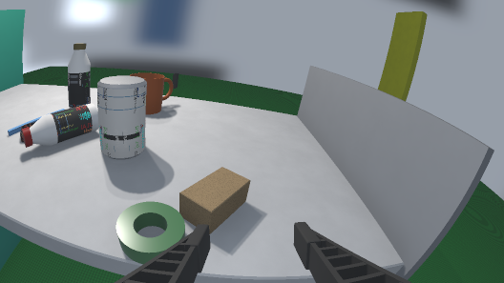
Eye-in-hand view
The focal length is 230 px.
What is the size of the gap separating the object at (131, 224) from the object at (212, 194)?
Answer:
1cm
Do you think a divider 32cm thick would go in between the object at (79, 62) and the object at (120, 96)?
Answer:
No
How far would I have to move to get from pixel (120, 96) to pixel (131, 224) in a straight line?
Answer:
16cm
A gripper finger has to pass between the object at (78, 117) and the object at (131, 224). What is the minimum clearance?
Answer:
21cm
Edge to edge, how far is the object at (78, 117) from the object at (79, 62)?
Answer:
8cm
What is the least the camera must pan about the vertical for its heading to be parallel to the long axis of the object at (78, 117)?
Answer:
22 degrees
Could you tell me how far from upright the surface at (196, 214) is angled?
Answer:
0 degrees
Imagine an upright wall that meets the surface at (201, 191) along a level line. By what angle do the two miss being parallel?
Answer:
90 degrees
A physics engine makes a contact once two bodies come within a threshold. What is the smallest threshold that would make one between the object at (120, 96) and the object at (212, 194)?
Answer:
13cm
